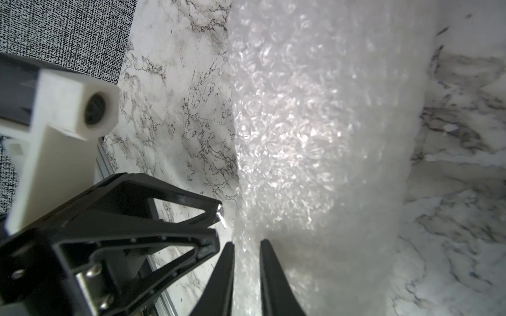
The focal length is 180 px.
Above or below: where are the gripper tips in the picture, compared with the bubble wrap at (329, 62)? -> In the picture, the gripper tips are below the bubble wrap at (329, 62).
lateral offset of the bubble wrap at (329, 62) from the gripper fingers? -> 31 millimetres right, more or less.
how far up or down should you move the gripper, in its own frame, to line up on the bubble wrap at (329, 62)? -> It's 87 millimetres up.
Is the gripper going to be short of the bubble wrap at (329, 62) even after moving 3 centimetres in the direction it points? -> nope
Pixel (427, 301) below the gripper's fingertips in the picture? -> Yep.
